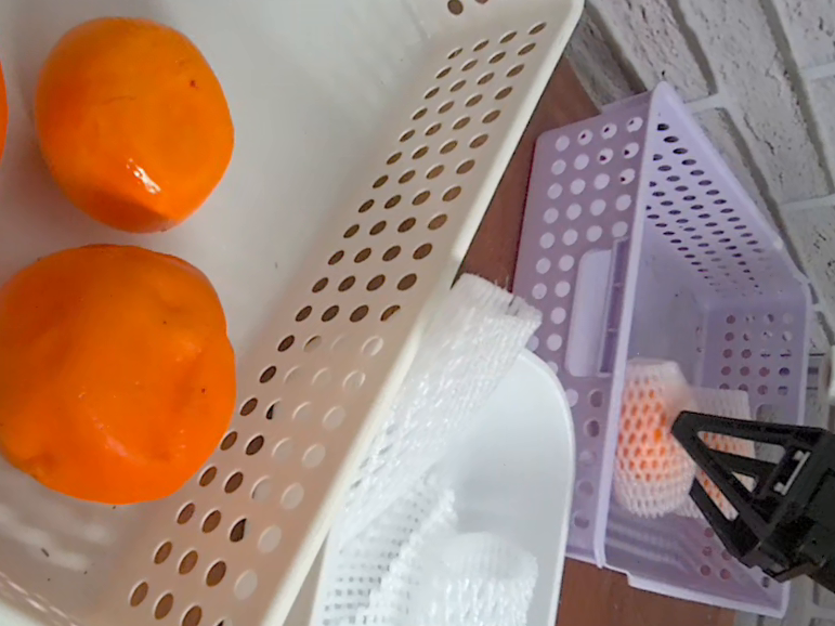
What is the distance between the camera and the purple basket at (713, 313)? about 25.8 in
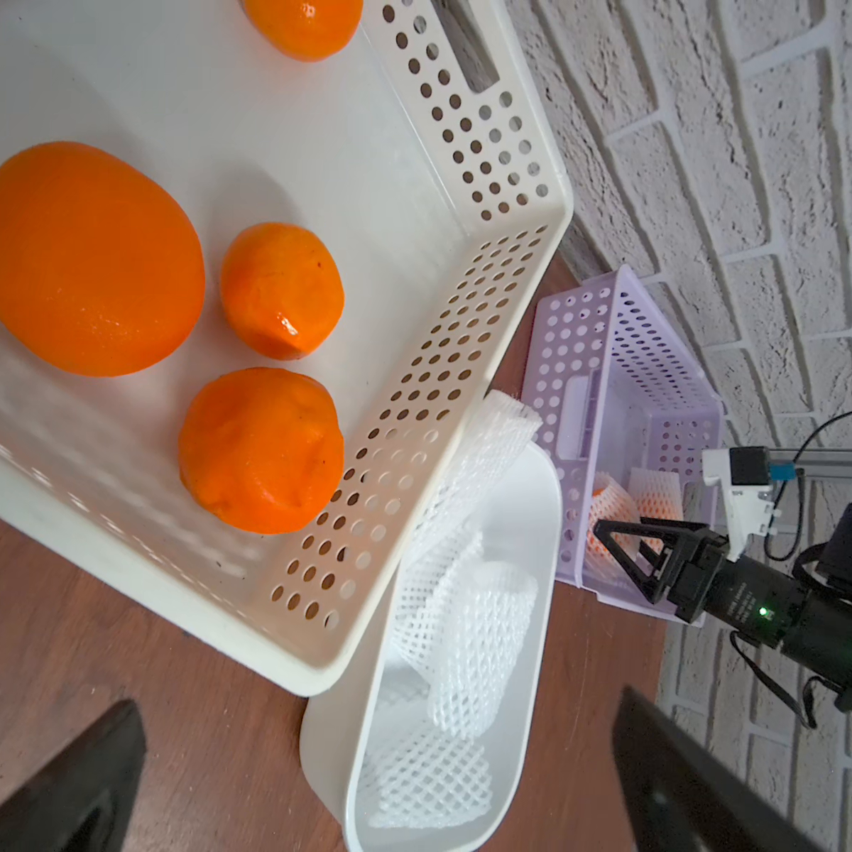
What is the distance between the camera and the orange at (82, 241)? about 6.3 in
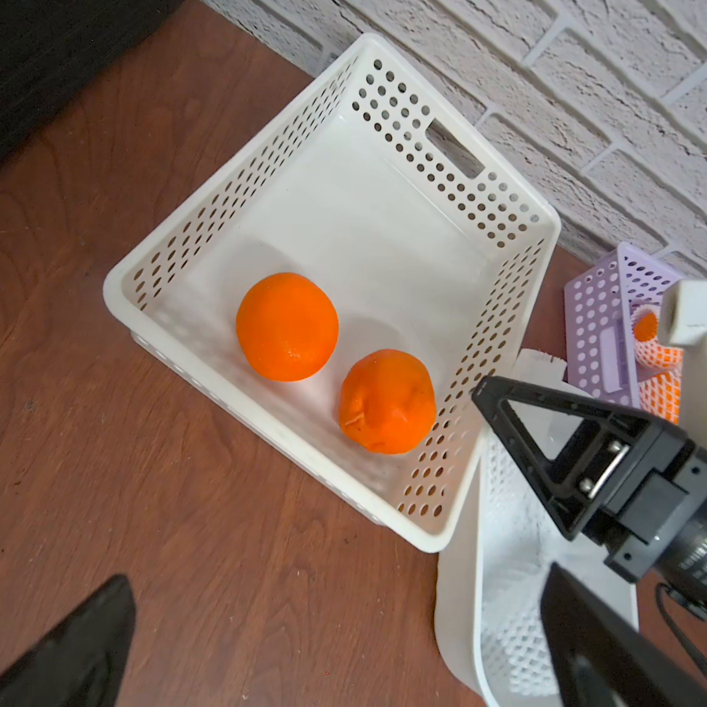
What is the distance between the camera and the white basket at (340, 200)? about 16.5 in
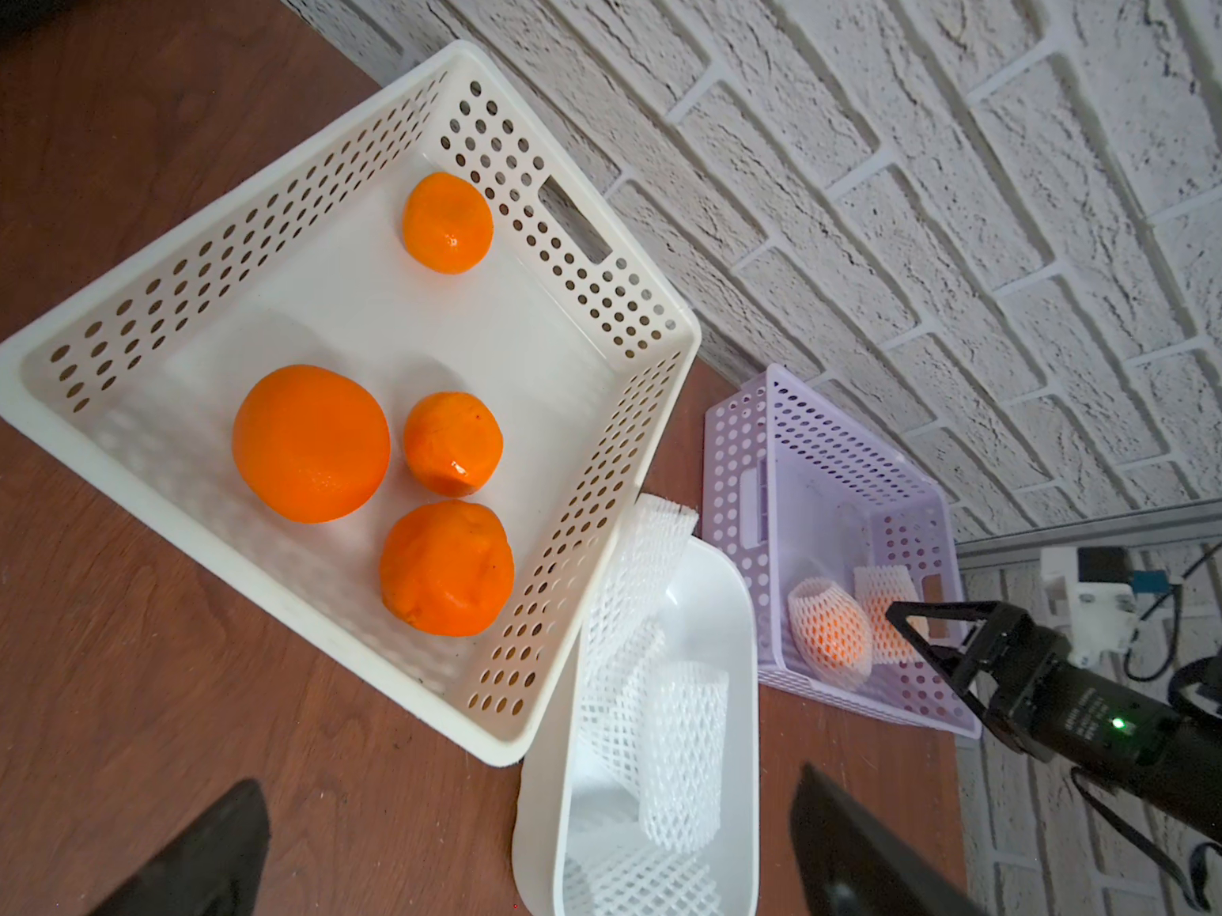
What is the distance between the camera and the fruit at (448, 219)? about 14.0 in
